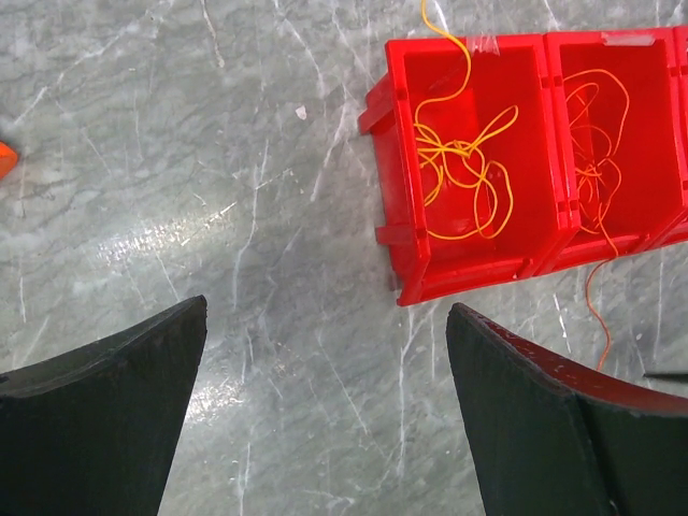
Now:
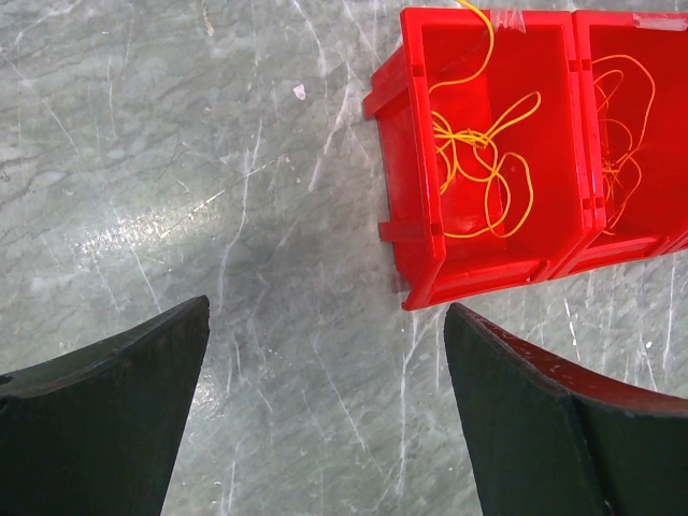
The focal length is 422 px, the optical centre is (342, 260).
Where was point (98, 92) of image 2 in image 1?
[126, 121]
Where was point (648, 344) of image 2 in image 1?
[638, 336]
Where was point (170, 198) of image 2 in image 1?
[189, 210]
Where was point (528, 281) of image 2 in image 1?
[514, 277]
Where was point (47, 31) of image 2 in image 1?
[84, 71]
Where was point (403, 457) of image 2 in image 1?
[403, 440]
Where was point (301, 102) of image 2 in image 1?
[303, 122]
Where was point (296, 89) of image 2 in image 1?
[297, 110]
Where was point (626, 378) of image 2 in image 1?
[617, 369]
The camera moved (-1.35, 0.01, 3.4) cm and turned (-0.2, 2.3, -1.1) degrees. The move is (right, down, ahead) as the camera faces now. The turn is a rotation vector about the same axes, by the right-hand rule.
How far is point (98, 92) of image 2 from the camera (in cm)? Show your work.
Same point in image 1: (126, 121)
Lens distortion: small
Corrected for the turn = (126, 121) rotated by (0.2, -2.3, 1.1) degrees = (107, 112)
Parallax in y = 112 - 92 = 20 px
Pixels from centre = 112 - 260 = -148 px
Depth = (focal length · move down - pixels from centre · move ahead) / parallax = (422 · 0.01 - (-148) · 3.4) / 20 = (4.22 - (-503.2)) / 20 = 507.42 / 20 = 25.4 cm
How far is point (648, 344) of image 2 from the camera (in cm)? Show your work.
Same point in image 1: (638, 336)
Lens distortion: small
Corrected for the turn = (638, 336) rotated by (0.2, -2.3, 1.1) degrees = (612, 338)
Parallax in x = 612 - 648 = -36 px
Pixels from centre = 612 - 342 = 270 px
Depth = (focal length · move right - pixels from centre · move ahead) / parallax = (422 · (-1.35) - 270 · 3.4) / (-36) = (-569.7 - 918) / (-36) = -1487.7 / (-36) = 41.3 cm
